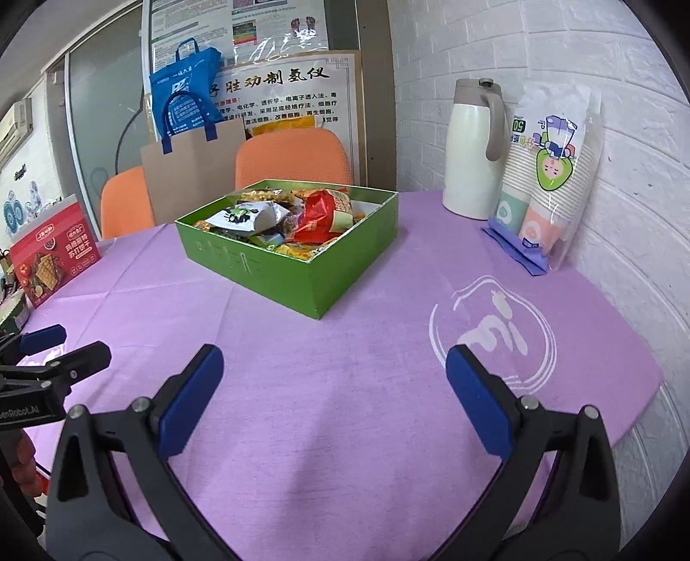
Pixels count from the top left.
> Is it more than 60 cm from the camera to the spot at pixel (501, 127)?
no
> Is it more than 20 cm from the camera to the spot at pixel (435, 200)?
yes
> Is it more than 200 cm from the camera to the spot at pixel (246, 109)?
no
